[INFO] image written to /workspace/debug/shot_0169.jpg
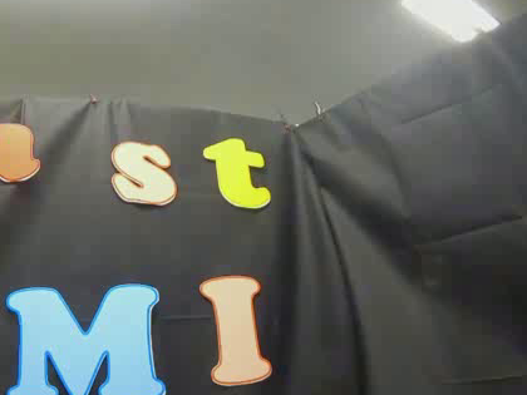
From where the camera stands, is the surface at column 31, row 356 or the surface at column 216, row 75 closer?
the surface at column 31, row 356
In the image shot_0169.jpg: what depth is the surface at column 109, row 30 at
2.40 meters
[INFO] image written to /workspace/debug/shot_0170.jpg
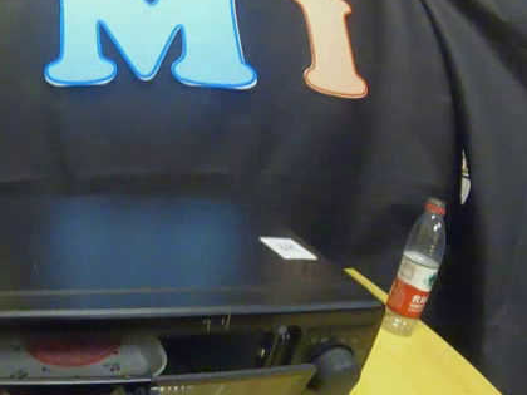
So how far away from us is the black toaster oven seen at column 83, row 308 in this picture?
0.16 meters
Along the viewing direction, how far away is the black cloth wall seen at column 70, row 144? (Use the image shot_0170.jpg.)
0.61 meters
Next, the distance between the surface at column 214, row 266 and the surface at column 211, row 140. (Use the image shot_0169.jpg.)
0.54 meters
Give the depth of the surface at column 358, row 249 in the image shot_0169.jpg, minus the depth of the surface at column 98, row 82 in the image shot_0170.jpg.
0.51 meters
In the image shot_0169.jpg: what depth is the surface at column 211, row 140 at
1.37 meters
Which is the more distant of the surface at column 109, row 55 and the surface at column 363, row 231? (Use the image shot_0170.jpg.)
the surface at column 363, row 231
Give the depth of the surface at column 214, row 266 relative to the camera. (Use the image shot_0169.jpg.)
1.04 meters
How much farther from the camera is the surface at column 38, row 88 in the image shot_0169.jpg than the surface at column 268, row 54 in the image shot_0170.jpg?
1.80 meters
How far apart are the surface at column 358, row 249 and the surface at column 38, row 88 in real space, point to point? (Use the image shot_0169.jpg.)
2.51 meters
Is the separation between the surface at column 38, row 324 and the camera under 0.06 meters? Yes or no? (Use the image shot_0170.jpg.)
no
